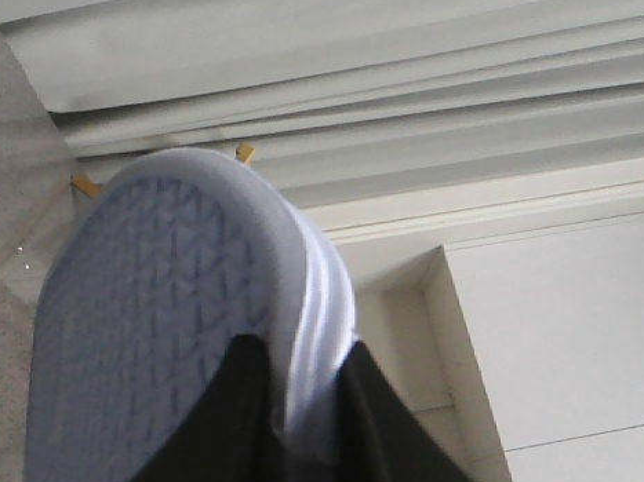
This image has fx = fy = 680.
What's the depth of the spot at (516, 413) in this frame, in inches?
61.1 in
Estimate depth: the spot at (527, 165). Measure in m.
1.379 m
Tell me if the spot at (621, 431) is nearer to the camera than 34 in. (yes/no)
no
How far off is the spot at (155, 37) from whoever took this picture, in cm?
83.9 cm
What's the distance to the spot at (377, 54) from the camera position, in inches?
37.0 in
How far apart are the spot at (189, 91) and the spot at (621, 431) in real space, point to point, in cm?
119.1 cm
